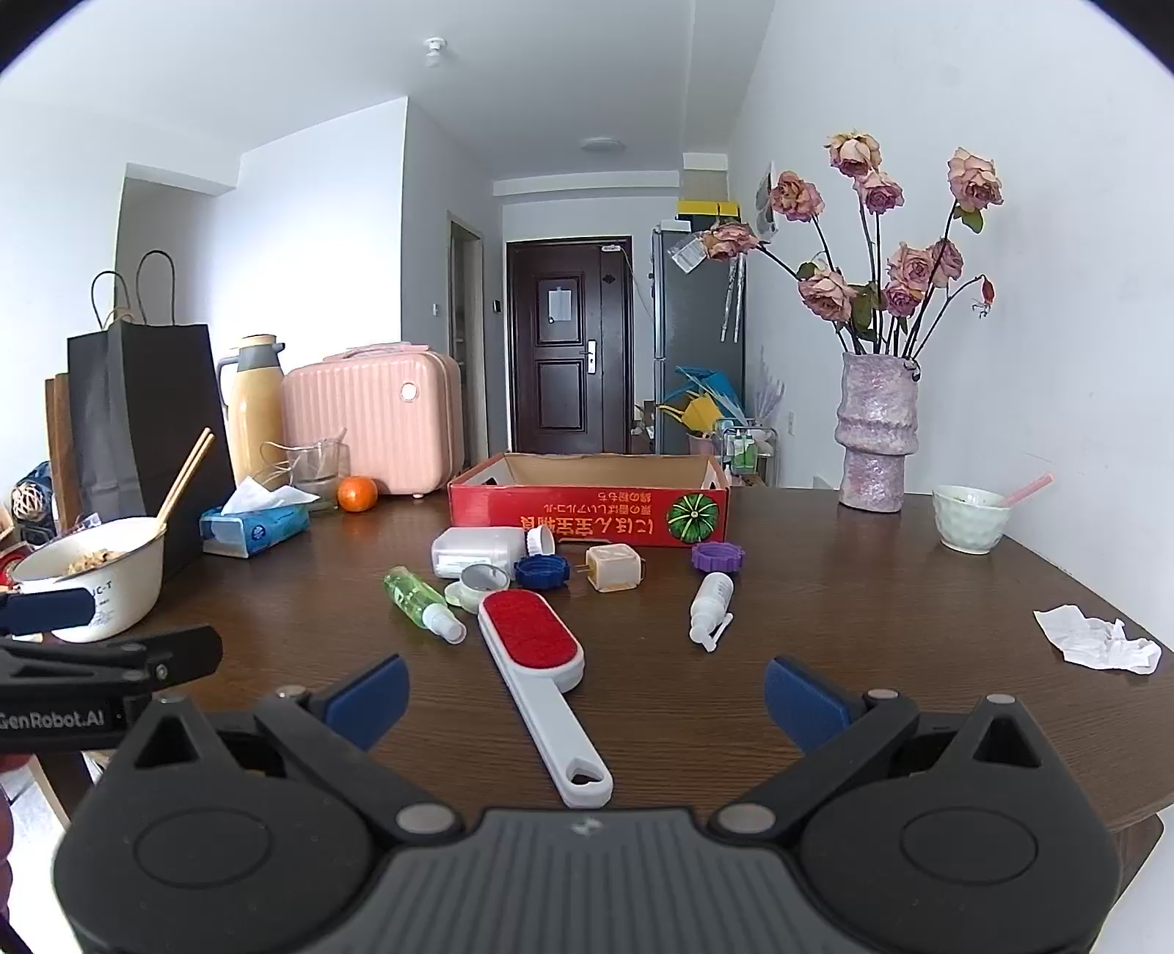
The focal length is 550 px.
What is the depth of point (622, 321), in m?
4.769
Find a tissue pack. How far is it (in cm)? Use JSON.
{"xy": [238, 534], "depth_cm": 59.1}
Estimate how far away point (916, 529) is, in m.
0.677
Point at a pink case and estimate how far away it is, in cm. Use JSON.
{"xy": [393, 395], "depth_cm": 80.9}
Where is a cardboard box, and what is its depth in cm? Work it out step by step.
Location: (617, 498)
Opposite edges: (449, 498), (728, 500)
Apparent span = sqrt((728 - 449)**2 + (500 - 498)**2) = 279 px
Real span ~ 32.4 cm
Distance = focal length * real span / apparent span = 550 * 32.4 / 279 = 63.9 cm
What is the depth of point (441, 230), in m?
3.254
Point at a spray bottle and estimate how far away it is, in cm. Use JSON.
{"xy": [706, 614], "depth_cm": 41.9}
